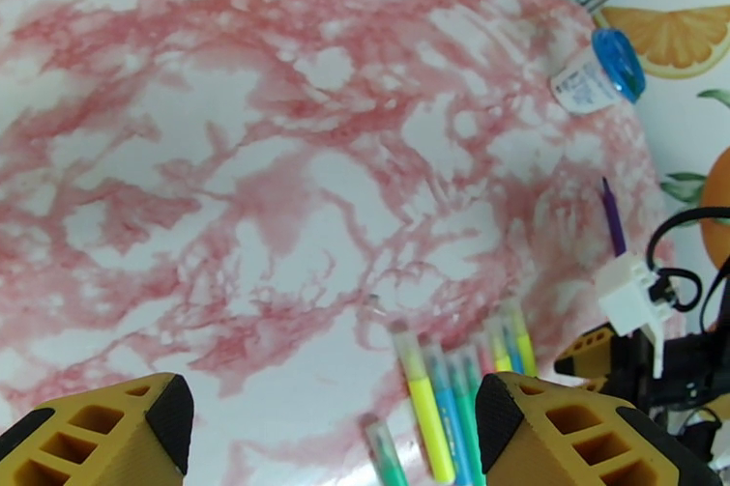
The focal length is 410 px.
> The yellow pen located at [422, 397] is the destination. Which way should the blue-lidded container located at [602, 74] be pushed: left or right?
Left.
> The teal pen located at [390, 471] doesn't move. Which way, right or left, does the blue-lidded container located at [602, 74] need to travel in the image to reach it?
Left.
> Okay, so there's the blue-lidded container located at [602, 74]. Is the teal pen located at [390, 471] closer to the camera than that, or farther?
Closer.
